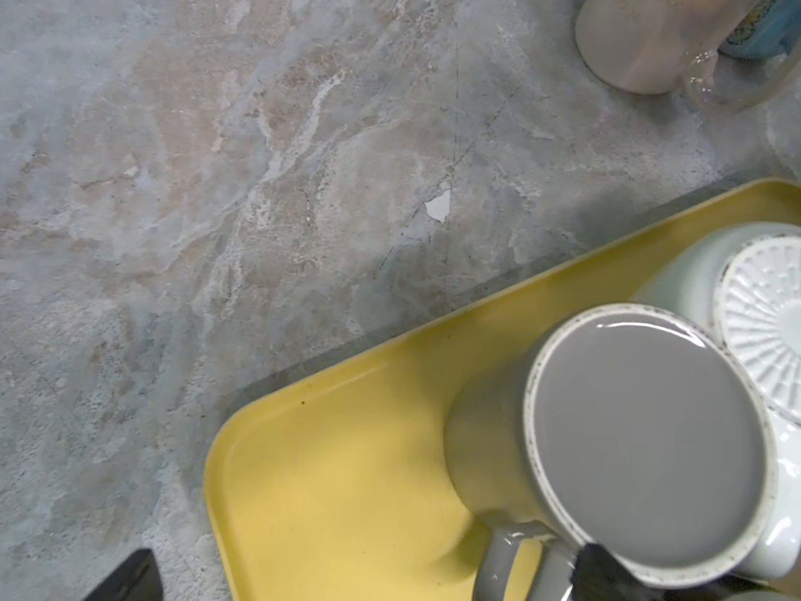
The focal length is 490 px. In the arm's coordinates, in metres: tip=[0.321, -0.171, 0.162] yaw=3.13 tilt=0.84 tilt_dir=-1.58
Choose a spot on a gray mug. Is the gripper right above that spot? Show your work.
Gray mug: pixel (613, 441)
Where the gripper would land: (362, 524)
Gap right in the picture ≈ 0.075 m
Gap up in the picture ≈ 0.026 m
Picture right, in the arm's axes = (cos(yaw), sin(yaw)) = (cos(3.13), sin(3.13)) = (-1.000, 0.012)
Picture up, in the arm's axes = (-sin(yaw), cos(yaw)) = (-0.012, -1.000)
Move = gap right × picture right + gap up × picture up = 0.075 × (-1.000, 0.012) + 0.026 × (-0.012, -1.000) = (-0.075, -0.025) m
Target = tip + move = (0.321, -0.171) + (-0.075, -0.025) = (0.246, -0.196) m
Distance to move = √((-0.075)² + (-0.025)²) = 0.079 m
Lined up (within 0.02 m)? 0.079 ≥ 0.02, so no
